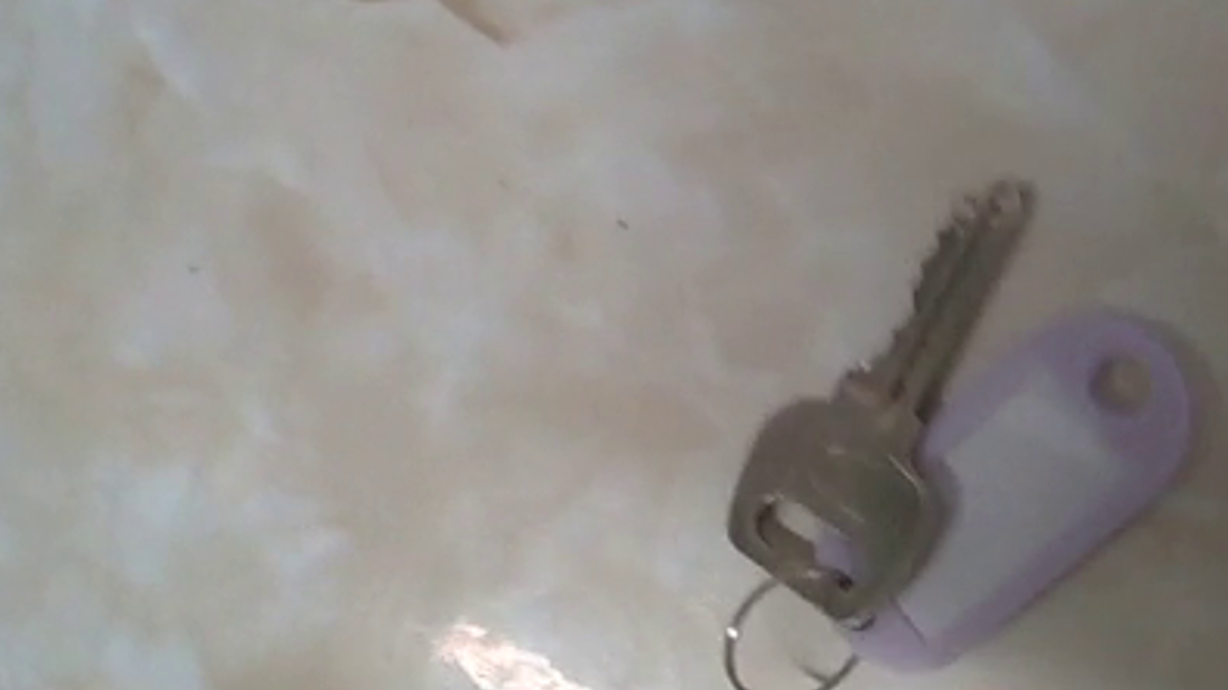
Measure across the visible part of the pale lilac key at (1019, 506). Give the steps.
Physical span ~ 2.2 cm
Edge pixels: (939, 410), (1071, 568)
Span in pixels = sqrt((1071 - 939)**2 + (568 - 410)**2) = 206 px
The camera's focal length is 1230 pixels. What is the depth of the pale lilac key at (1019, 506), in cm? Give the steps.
Distance = focal length * physical span / span in pixels = 1230 * 2.2 / 206 = 13.1 cm
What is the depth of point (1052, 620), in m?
0.134
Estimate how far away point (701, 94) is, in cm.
15.5
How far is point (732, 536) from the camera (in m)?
0.149
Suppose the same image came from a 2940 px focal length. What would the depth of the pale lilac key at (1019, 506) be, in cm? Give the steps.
Distance = focal length * physical span / span in pixels = 2940 * 2.2 / 206 = 31.4 cm
